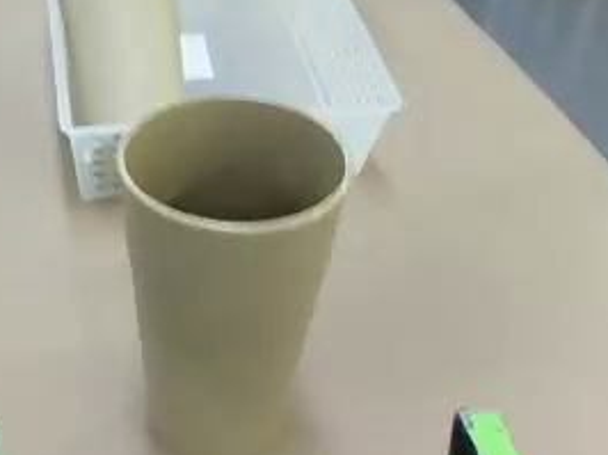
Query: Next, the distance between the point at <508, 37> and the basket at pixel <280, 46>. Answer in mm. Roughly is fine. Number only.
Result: 2267
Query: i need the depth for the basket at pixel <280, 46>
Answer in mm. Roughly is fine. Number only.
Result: 679
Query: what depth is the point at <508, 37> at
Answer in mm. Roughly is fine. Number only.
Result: 2765
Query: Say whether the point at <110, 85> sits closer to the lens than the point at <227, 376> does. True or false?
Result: false
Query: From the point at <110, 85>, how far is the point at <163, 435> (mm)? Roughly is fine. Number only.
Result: 230
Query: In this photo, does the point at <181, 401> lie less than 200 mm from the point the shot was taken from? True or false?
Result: false
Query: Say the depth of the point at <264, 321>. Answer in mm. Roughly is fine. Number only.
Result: 306
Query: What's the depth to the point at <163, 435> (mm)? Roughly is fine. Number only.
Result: 381
